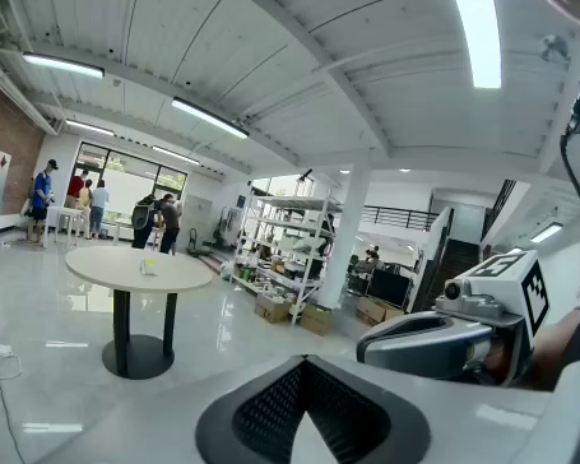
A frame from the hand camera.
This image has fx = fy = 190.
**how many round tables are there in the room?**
there's one round table.

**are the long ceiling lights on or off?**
the ceiling lights are on.

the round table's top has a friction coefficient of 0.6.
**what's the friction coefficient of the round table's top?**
it's 0.6

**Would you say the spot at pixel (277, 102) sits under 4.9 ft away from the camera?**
No

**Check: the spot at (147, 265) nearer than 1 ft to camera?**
No

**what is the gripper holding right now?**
nothing, it's empty

